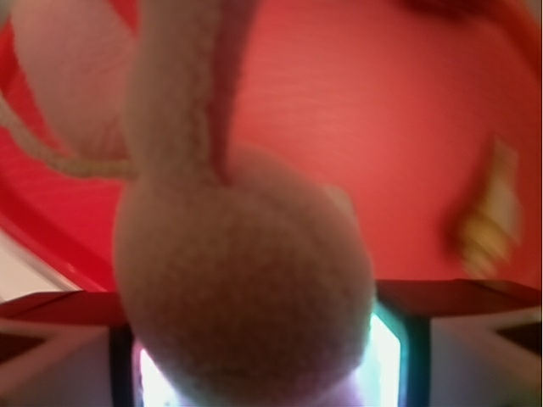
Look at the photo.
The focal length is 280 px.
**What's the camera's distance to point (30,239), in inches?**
7.7 inches.

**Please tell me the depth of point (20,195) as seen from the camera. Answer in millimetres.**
201 millimetres.

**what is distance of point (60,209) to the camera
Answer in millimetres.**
205 millimetres.

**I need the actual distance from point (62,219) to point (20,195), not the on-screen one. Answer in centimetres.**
3.7 centimetres.

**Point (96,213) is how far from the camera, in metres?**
0.206 metres.

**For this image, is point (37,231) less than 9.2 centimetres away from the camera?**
No.

